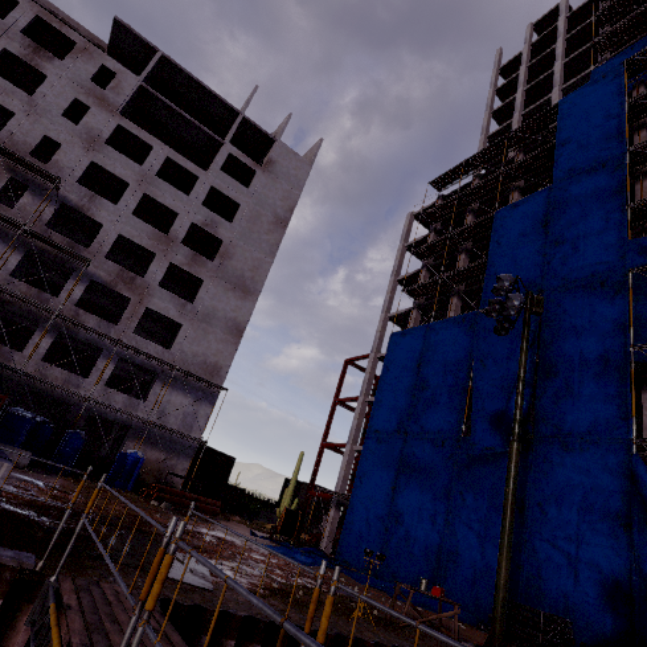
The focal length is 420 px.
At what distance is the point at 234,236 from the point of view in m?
35.6

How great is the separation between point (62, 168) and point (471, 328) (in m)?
29.5

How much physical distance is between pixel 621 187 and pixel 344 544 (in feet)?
83.1

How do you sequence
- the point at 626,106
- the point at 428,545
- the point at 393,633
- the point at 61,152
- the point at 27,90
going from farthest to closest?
the point at 27,90 > the point at 61,152 > the point at 626,106 > the point at 428,545 > the point at 393,633

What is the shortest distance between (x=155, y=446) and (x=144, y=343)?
717cm

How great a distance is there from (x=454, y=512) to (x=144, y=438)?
2008 cm

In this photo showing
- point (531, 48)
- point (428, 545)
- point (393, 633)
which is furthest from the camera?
point (531, 48)

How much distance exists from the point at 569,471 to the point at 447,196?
28.2m

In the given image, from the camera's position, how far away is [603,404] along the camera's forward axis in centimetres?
1796

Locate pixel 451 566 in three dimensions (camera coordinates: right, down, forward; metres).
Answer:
(5.97, 11.33, 19.96)

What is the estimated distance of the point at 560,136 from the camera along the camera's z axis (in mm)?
27820

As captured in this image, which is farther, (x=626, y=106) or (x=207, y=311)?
(x=207, y=311)

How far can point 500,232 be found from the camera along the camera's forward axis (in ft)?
92.2

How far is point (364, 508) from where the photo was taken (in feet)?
86.0

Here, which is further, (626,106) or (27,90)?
(27,90)

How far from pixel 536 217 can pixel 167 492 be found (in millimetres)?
27701

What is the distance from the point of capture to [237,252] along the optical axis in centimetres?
3540

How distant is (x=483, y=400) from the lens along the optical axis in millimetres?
22544

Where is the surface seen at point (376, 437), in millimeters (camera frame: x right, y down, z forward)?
(3514, 7574, 28394)

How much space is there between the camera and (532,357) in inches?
841

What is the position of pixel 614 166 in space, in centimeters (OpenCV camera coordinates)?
(1581, -857, 2328)

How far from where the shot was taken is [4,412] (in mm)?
21406

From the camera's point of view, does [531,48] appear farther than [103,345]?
Yes
